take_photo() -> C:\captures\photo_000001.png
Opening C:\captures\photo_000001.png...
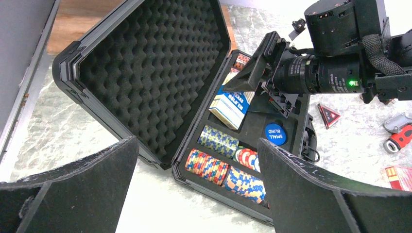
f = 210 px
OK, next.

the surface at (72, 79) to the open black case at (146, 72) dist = 0.119 m
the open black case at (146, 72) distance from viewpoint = 0.306 m
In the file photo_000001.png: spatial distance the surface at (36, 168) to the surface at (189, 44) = 0.340 m
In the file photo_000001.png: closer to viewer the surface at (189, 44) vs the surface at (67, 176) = the surface at (67, 176)
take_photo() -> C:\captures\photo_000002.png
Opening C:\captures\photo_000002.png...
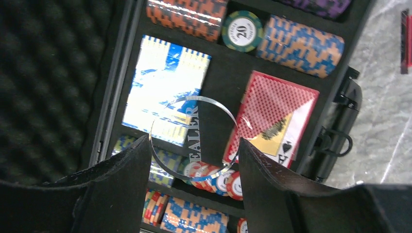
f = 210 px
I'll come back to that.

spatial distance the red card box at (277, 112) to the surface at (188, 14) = 0.120 m
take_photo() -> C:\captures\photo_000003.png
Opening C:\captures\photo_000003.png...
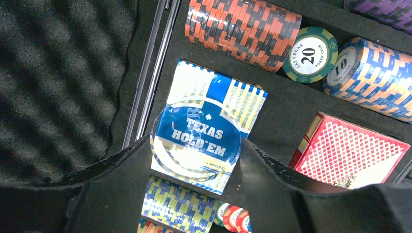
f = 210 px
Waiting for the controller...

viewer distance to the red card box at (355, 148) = 0.147 m
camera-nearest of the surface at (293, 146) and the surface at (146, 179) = the surface at (146, 179)
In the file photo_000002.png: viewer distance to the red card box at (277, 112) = 0.198 m
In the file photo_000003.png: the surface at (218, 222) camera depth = 0.205 m
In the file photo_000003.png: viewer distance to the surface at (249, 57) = 0.137 m
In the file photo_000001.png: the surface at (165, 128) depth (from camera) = 0.350 m
